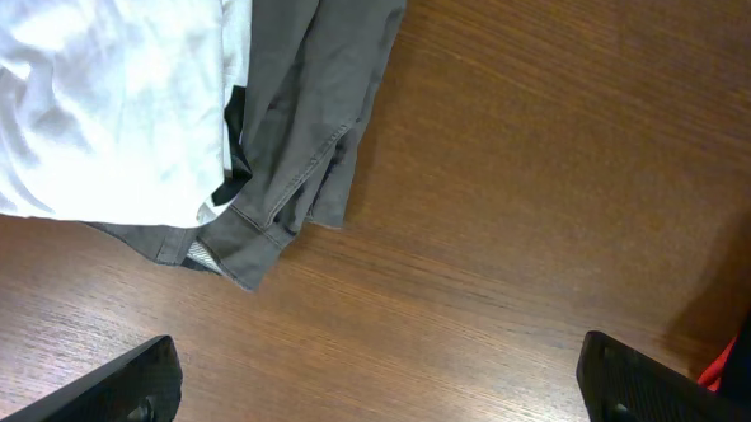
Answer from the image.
gripper needs to line up with the plain grey garment at (325,24). which way should it move sideways, left or right?
Left

In this image, should the gripper shift left or right to narrow the gap between itself and the white garment at (111,57)?
Left

Would 7 centimeters of travel straight ahead put the fingertips short of the white garment at (111,57)? (yes/no)
Yes

If we drive the gripper forward 37 centimeters, do the fingertips go past the point where they'd be even with the plain grey garment at (325,24)? (yes/no)
Yes

